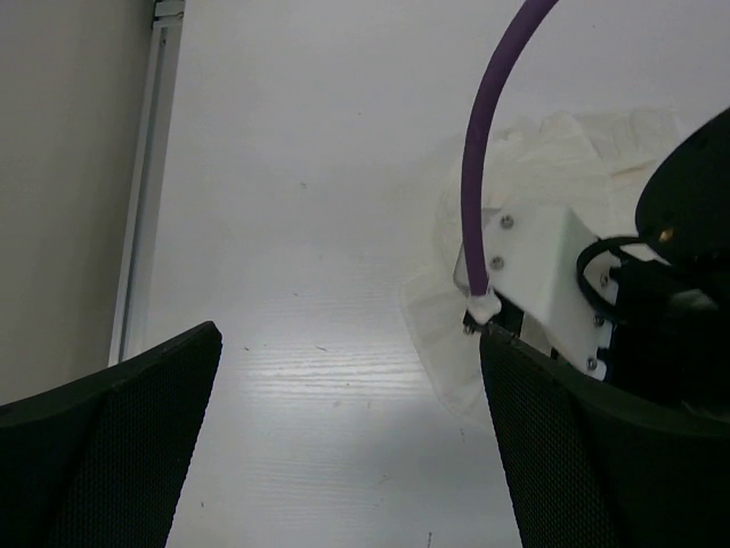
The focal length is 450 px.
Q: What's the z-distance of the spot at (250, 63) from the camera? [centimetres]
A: 51.0 cm
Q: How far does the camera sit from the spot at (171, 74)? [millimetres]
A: 526 mm
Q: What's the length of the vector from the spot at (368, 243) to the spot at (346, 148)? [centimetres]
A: 10.9 cm
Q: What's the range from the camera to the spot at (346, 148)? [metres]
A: 0.471 m
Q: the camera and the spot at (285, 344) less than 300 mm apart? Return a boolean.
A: False
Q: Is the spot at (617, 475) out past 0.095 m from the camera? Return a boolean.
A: False
